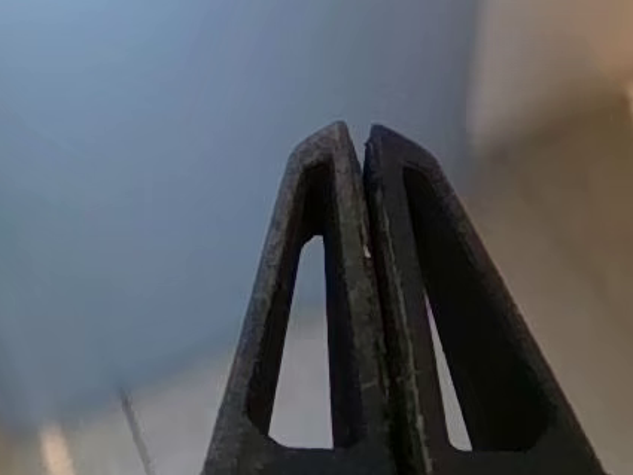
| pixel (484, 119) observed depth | 122cm. |
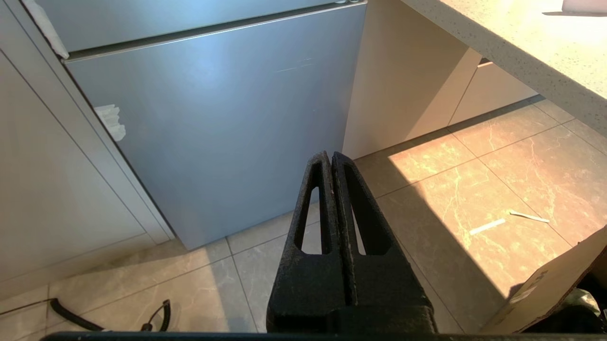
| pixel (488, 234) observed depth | 123cm. |
